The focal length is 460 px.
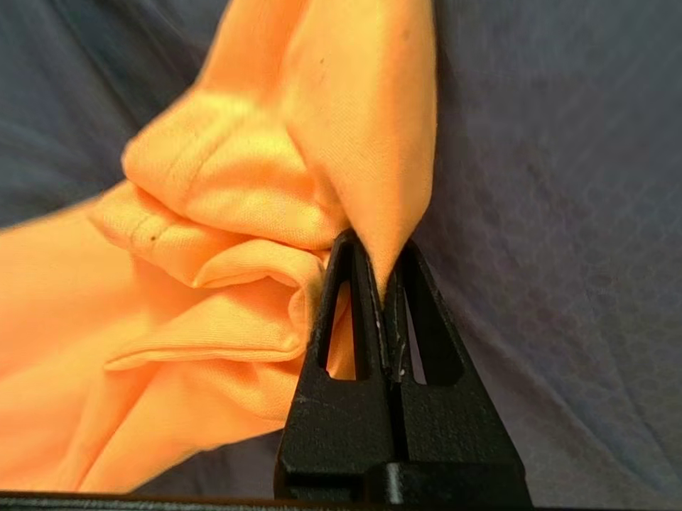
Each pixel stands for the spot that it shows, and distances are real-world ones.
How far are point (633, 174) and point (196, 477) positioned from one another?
0.209m

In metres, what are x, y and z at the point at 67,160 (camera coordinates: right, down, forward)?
(-0.100, -0.035, 0.165)

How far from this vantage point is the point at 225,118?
0.440 ft

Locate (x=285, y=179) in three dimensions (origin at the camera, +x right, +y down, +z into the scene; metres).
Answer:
(-0.016, -0.021, 0.127)

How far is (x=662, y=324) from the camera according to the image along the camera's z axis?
159mm

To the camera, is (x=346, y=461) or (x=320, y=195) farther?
(x=320, y=195)

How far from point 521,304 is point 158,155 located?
0.413ft

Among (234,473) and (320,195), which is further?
(234,473)

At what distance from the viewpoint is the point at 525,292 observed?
15.6 centimetres

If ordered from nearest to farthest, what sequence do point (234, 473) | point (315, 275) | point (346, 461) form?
point (346, 461)
point (315, 275)
point (234, 473)

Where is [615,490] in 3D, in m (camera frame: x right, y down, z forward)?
(0.100, 0.086, 0.168)

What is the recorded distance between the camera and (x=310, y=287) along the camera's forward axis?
0.121 m

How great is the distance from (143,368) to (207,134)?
0.080 metres

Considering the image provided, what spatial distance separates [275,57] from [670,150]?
0.124 metres

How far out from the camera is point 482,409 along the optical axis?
0.262ft

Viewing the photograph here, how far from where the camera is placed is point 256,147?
0.128 meters

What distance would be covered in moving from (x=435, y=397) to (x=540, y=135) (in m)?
0.107

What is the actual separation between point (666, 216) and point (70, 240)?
0.652 ft

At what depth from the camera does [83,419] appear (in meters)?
0.161

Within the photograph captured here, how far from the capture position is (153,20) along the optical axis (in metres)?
0.156

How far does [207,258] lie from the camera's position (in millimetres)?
139

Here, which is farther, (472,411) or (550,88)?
(550,88)

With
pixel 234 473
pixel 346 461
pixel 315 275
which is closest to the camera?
pixel 346 461
